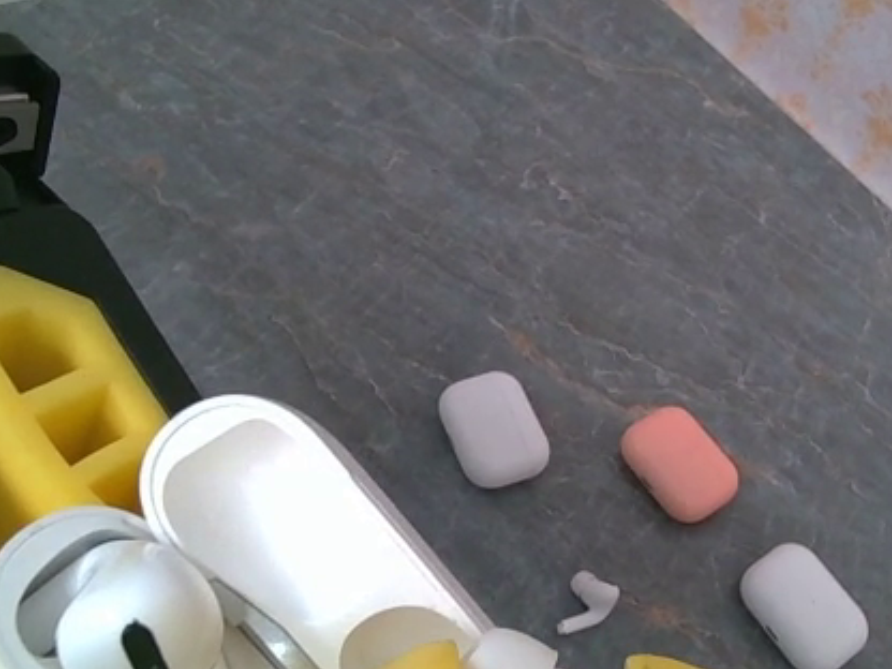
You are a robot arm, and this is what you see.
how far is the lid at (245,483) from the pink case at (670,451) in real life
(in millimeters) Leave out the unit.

339

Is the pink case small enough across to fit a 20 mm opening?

No

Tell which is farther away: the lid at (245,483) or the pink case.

pink case

